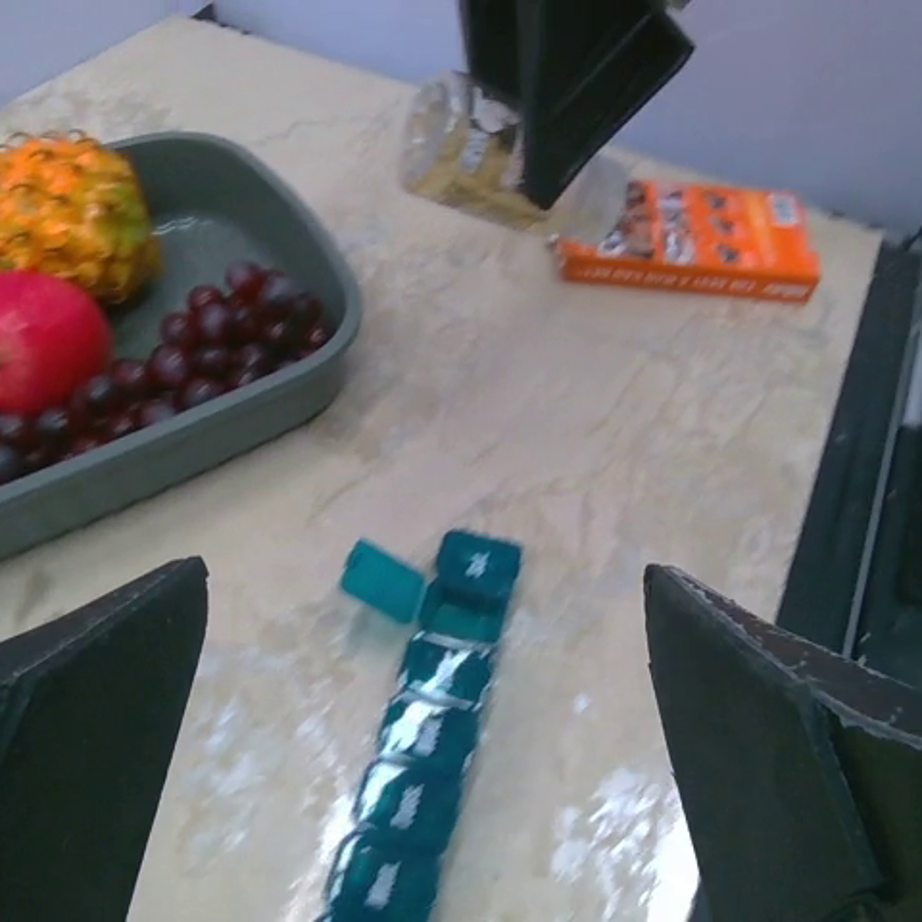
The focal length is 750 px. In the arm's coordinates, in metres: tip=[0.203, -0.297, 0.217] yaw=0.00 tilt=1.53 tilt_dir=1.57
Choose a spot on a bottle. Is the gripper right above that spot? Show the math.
Bottle: pixel (461, 158)
Going straight down, the gripper lands at: (440, 826)
Offset right in the picture ~ 0.008 m
Offset up in the picture ~ 0.206 m
Picture right, in the arm's axes = (cos(yaw), sin(yaw)) = (cos(0.00), sin(0.00)) = (1.000, 0.000)
Picture up, in the arm's axes = (-sin(yaw), cos(yaw)) = (0.000, 1.000)
Move = offset right * picture right + offset up * picture up = 0.008 * (1.000, 0.000) + 0.206 * (0.000, 1.000) = (0.008, 0.206) m
New position = tip + move = (0.203, -0.297) + (0.008, 0.206) = (0.211, -0.091) m
Length of the move = sqrt(0.008**2 + 0.206**2) = 0.206 m
Lined up (within 0.02 m)? 0.206 >= 0.02, so no
